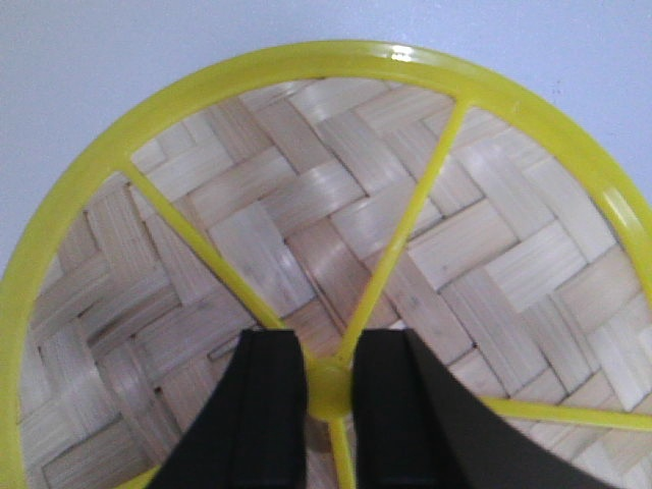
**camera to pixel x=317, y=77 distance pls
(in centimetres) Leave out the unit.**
16.8

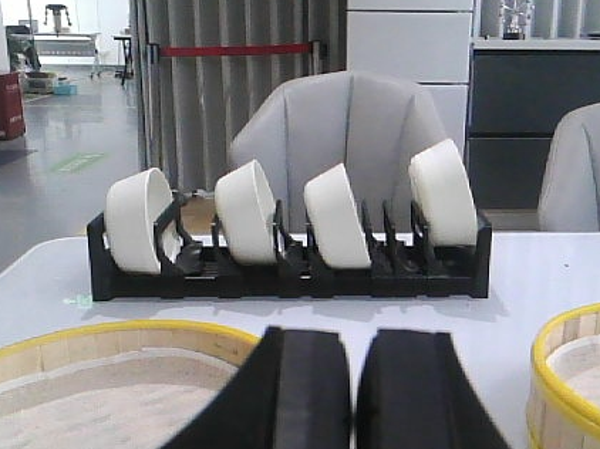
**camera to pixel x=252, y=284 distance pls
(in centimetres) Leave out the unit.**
71.5

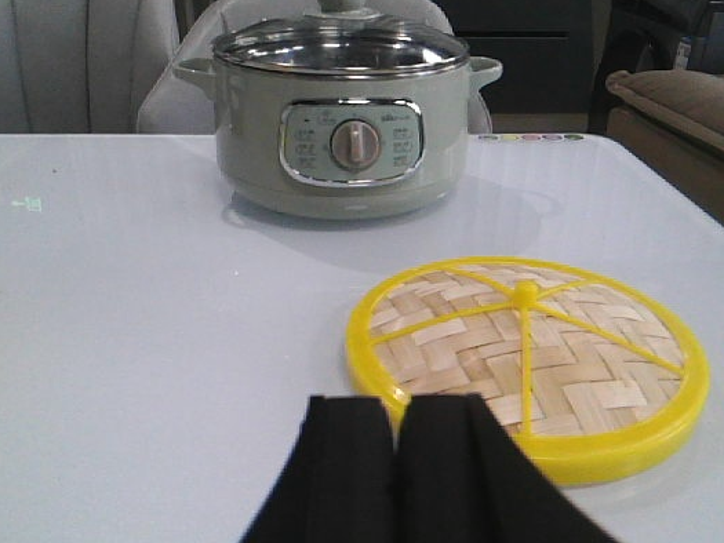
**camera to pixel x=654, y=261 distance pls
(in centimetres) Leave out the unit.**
56.2

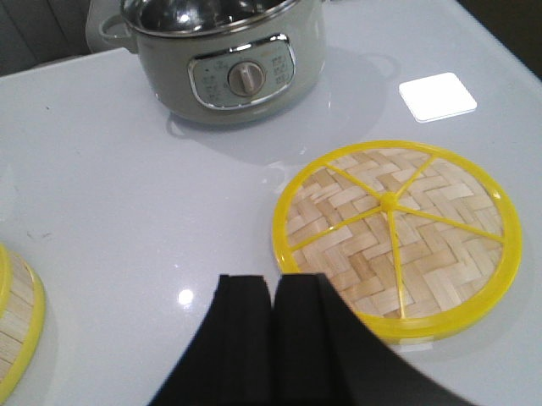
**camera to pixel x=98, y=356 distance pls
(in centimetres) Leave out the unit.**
37.3

